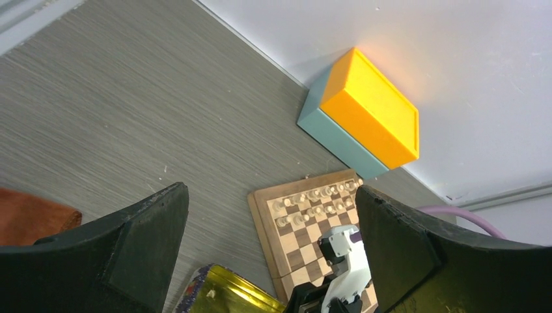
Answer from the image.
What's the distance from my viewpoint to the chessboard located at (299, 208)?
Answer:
About 20.2 inches
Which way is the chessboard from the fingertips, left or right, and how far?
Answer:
Right 1.8 inches
